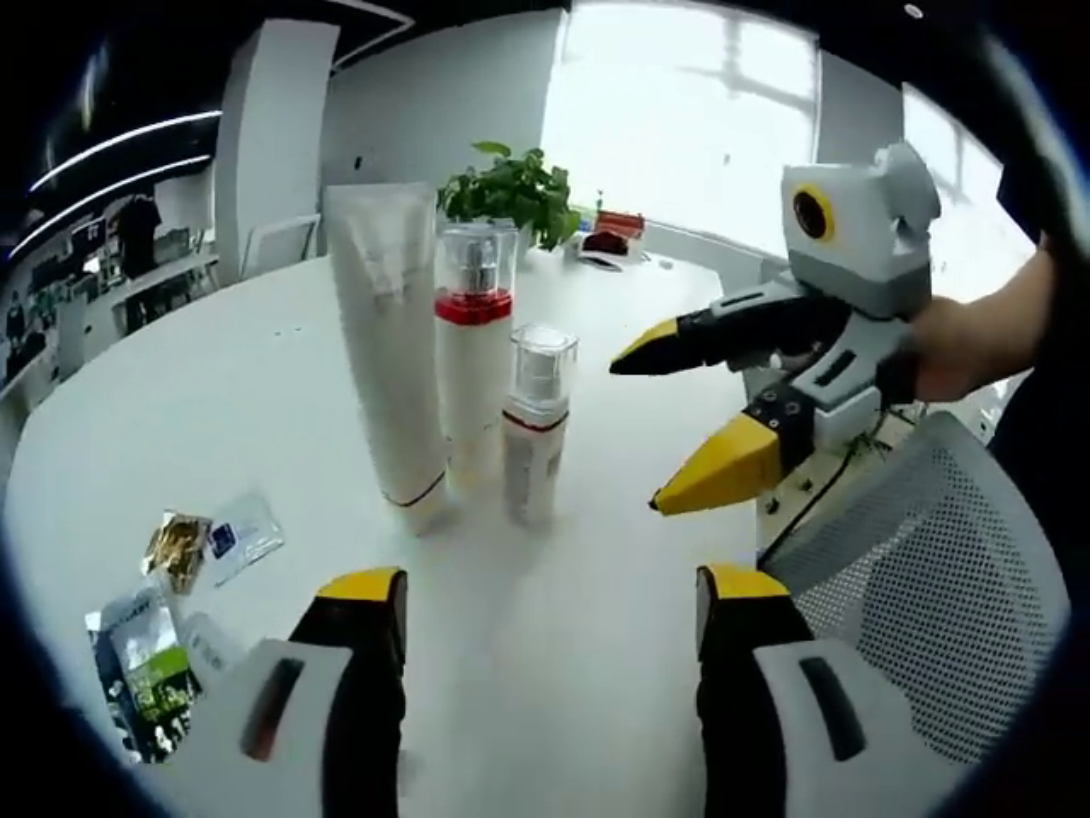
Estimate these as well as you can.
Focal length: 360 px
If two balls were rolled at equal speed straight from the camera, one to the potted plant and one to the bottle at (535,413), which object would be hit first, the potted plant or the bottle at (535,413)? the bottle
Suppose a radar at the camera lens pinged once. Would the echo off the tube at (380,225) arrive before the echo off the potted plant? yes
